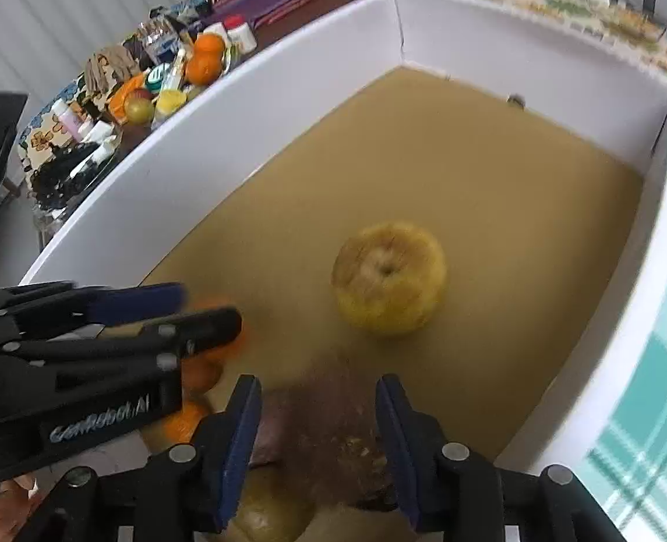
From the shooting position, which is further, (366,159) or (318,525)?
(366,159)

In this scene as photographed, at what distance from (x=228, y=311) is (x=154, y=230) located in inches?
6.57

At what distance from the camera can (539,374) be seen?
182 mm

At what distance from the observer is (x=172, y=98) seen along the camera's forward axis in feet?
1.60

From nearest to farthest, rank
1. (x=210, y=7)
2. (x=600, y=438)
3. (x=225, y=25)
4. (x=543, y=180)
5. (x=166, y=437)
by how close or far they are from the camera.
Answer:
(x=600, y=438)
(x=166, y=437)
(x=543, y=180)
(x=225, y=25)
(x=210, y=7)

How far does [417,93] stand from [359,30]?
8.7 centimetres

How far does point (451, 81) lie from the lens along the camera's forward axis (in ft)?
1.08

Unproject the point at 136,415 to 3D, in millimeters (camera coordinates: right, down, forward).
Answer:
(-56, 41, 85)

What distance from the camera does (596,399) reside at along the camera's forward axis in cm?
9.0

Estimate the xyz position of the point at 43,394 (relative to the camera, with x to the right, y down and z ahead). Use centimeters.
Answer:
(-7.7, 3.2, 6.8)

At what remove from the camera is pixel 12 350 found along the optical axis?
0.266 feet

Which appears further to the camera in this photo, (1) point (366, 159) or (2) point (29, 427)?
(1) point (366, 159)

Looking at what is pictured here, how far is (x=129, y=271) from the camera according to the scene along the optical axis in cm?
27.3

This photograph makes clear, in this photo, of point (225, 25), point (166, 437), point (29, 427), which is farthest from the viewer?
point (225, 25)

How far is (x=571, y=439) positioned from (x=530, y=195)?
205mm

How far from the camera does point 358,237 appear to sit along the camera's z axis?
19.8 centimetres

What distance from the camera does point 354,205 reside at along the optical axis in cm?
27.3

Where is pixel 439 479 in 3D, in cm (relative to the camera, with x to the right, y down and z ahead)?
(2.5, 4.7, 6.9)

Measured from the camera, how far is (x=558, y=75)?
0.23 metres

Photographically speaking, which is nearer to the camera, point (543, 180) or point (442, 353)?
point (442, 353)

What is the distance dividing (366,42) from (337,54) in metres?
0.04

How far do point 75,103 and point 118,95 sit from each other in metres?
0.34

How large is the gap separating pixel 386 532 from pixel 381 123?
32.2cm
